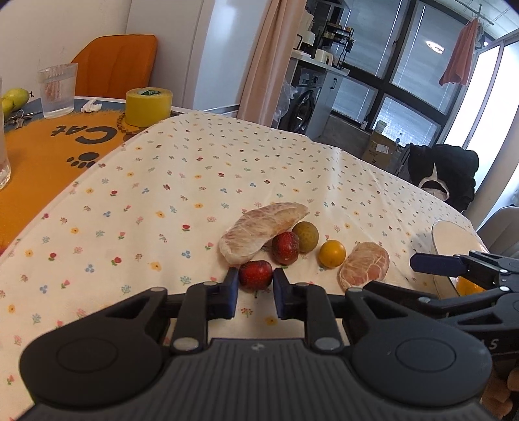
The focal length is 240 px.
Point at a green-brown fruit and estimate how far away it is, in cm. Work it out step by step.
Pixel: (305, 236)
Endpoints: (301, 221), (312, 250)
Size in pixels = √((312 − 301)² + (250 − 221)²) = 31 px
Real size ≈ 2.7 cm
Depth = focal length × real size / size in pixels = 240 × 2.7 / 31 = 20.9 cm
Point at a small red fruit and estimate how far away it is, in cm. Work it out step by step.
Pixel: (256, 275)
Endpoints: (253, 260), (258, 290)
Size in pixels = √((258 − 253)² + (290 − 260)²) = 30 px
Real size ≈ 2.1 cm
Depth = focal length × real size / size in pixels = 240 × 2.1 / 30 = 16.8 cm
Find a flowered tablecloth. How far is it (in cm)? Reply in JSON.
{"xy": [194, 168], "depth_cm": 27.0}
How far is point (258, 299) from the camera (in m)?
0.16
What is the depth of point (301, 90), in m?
1.50
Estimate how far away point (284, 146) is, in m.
0.39
